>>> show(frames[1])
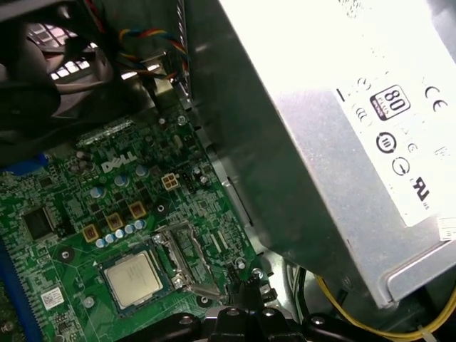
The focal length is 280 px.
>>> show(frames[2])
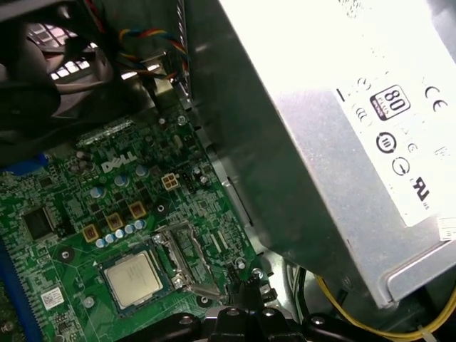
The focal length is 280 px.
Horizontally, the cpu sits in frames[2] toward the left.
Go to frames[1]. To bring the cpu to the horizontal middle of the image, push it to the right.
